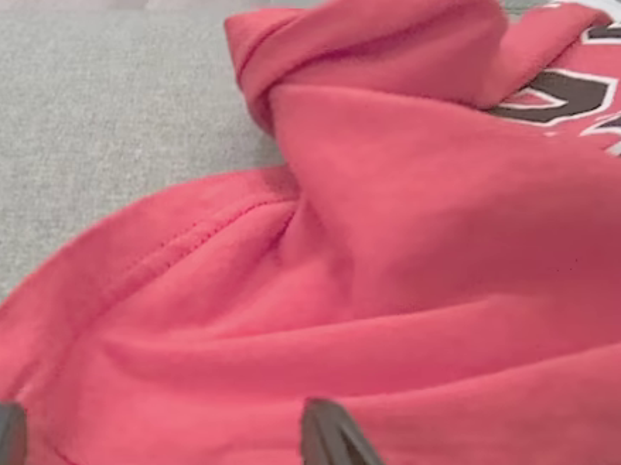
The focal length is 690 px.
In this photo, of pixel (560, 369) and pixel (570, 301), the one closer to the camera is pixel (560, 369).
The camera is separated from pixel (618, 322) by six inches.
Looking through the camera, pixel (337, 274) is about six inches away.
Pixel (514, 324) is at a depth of six inches.
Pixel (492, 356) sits six inches from the camera.
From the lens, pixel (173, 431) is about five inches away.
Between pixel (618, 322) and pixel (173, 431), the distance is four inches.
